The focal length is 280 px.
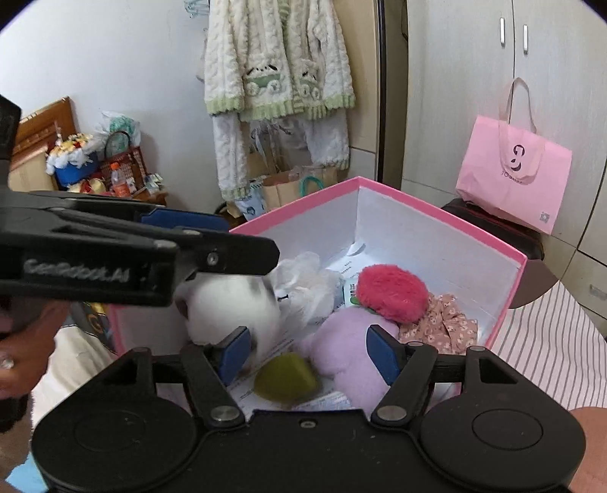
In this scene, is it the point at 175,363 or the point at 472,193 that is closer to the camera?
the point at 175,363

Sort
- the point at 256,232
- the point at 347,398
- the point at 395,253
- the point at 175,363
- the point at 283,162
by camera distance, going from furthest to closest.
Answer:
the point at 283,162
the point at 395,253
the point at 256,232
the point at 347,398
the point at 175,363

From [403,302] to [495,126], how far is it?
738mm

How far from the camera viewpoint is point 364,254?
356mm

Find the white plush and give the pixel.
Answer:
(231, 307)

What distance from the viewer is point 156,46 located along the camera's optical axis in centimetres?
88.1

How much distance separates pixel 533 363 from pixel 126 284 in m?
0.35

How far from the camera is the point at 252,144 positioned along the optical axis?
1.38 meters

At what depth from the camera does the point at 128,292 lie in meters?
0.07

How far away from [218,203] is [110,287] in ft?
5.48

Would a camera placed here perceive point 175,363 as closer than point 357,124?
Yes

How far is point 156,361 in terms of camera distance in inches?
3.19

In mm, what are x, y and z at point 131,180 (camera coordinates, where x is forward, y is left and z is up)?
(946, 705, 352)

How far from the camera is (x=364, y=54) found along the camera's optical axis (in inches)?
33.70

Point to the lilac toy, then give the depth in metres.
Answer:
(342,341), 0.214 metres

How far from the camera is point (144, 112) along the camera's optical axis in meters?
1.05

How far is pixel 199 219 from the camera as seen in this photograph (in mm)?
167

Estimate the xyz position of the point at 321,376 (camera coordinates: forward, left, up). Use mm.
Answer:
(214, -12, -86)

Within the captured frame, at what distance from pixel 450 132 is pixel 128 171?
1.19 meters
